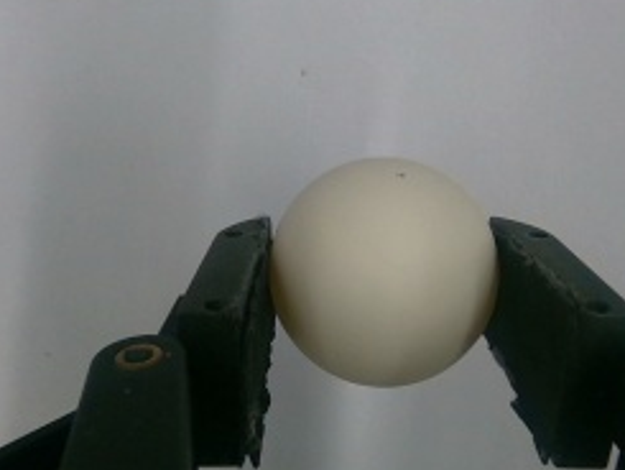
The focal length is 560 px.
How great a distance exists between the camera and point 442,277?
77 millimetres

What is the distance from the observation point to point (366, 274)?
3.02 inches

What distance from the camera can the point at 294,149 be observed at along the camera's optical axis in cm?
19.2

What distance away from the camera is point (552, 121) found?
182 mm

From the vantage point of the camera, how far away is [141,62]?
0.649ft

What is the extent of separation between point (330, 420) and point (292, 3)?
144 millimetres

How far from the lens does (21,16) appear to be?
20.3 cm

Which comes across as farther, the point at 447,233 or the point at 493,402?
the point at 493,402

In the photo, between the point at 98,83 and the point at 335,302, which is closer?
the point at 335,302

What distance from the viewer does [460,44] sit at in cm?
18.5

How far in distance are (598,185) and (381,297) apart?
0.14 meters

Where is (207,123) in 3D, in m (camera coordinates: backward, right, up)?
(-0.195, -0.036, 0.039)

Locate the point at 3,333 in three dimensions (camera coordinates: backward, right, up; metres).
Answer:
(-0.203, -0.111, -0.035)

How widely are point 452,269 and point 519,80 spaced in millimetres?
129

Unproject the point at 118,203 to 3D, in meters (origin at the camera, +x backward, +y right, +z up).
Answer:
(-0.198, -0.068, 0.011)

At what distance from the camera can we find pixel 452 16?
0.609ft

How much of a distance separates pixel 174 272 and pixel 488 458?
0.12 m

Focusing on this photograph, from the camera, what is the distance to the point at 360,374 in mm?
82

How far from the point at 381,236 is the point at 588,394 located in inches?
1.29

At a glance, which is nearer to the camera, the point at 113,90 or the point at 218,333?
the point at 218,333
